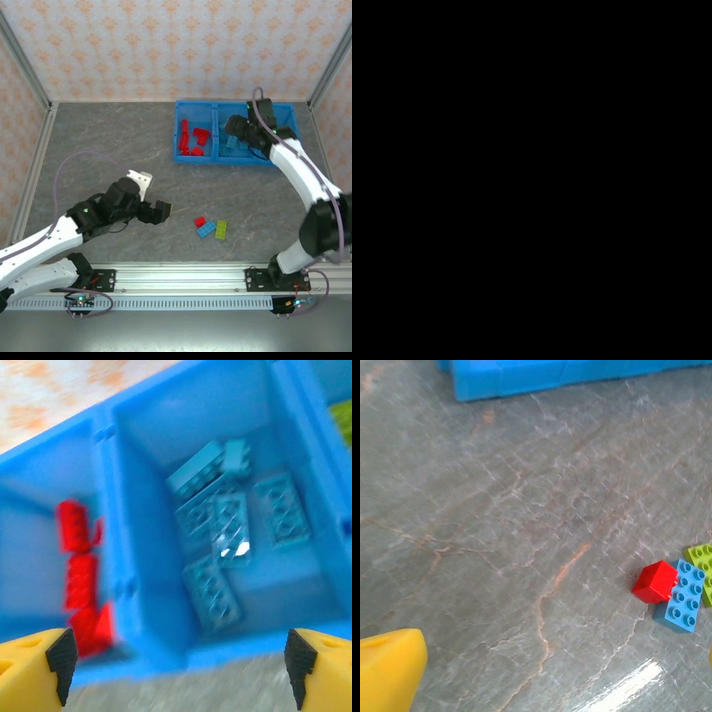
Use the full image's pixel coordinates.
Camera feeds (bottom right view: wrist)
Question: Is the gripper pointing at the red brick @ (655, 581) tightly enough, meaning within 0.04 m? (Y/N)
Answer: N

Question: By how much should the gripper move forward to bring its tips level with the light blue brick @ (684, 596)?
Answer: That'd be 0.148 m.

Question: Estimate the straight-line distance from the gripper tips to the yellow-green brick @ (709, 574).
Answer: Roughly 0.256 m.

Question: The light blue brick @ (684, 596) sits on which side of the fingers, left or right?
Answer: The answer is right.

